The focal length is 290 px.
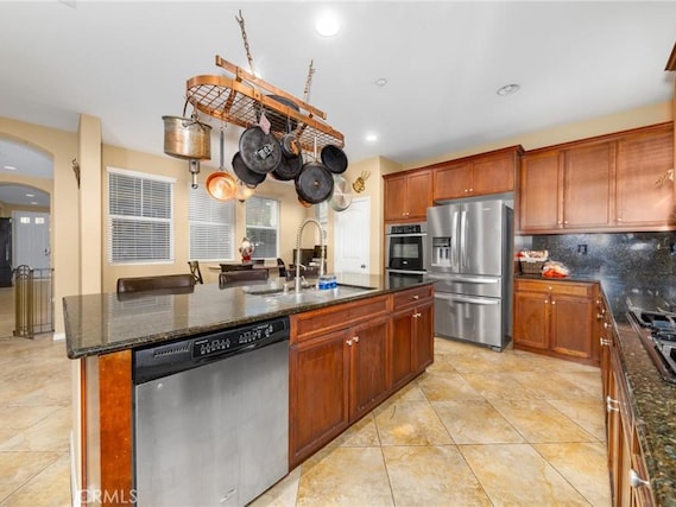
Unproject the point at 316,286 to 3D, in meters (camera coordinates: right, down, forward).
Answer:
(-0.16, 0.26, 2.27)

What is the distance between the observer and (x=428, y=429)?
1.95 m

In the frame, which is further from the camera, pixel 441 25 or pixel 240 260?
pixel 240 260

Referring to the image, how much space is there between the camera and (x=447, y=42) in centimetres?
210

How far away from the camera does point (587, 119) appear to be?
3.29m

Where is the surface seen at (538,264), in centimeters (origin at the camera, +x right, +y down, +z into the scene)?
(242, 13, 349)

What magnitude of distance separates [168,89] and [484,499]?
3.84 meters

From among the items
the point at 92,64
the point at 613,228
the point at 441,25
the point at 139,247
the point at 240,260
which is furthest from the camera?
the point at 240,260

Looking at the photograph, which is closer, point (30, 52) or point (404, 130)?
point (30, 52)

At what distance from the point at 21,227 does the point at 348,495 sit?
40.1 ft

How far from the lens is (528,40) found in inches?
81.2

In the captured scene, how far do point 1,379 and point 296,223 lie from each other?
189 inches

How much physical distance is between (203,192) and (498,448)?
17.3 ft

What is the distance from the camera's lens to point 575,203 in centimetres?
315

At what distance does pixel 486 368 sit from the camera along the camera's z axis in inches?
114

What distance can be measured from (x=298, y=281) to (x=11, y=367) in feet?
10.5

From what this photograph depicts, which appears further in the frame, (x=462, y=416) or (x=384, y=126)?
(x=384, y=126)

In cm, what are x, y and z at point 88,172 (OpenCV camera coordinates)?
(-282, -91, 337)

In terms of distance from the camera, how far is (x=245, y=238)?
555 centimetres

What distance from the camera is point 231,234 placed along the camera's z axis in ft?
18.2

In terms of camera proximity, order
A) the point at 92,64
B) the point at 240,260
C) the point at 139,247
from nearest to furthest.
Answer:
the point at 92,64
the point at 139,247
the point at 240,260

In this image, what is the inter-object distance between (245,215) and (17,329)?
3.49 metres

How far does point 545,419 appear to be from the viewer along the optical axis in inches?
80.3
